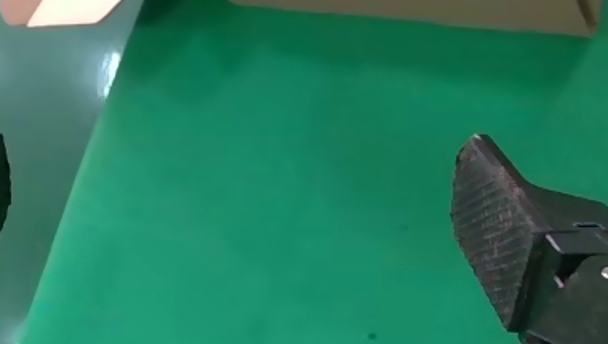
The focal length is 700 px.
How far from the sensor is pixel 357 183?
30.3cm

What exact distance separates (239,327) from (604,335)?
0.747 feet

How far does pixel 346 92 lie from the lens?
317 mm

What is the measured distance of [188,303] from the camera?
329 mm

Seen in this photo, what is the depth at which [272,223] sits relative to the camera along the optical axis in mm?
318

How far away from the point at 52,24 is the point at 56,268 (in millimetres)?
159

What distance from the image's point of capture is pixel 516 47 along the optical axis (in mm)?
286

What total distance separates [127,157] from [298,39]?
114 millimetres

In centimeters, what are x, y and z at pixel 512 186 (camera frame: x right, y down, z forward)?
(3.9, 0.2, 14.1)

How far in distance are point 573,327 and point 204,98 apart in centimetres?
27.3

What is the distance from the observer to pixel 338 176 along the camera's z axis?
0.308m

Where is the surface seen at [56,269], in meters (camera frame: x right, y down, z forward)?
(-0.137, 0.055, 0.375)

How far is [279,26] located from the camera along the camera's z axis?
34.4 centimetres

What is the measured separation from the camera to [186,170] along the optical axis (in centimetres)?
34.9

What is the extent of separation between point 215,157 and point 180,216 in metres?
0.034

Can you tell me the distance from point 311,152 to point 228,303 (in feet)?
0.255

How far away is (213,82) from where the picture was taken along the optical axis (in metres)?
0.355

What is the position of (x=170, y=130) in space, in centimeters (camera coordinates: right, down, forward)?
(-7.1, -2.2, 36.1)
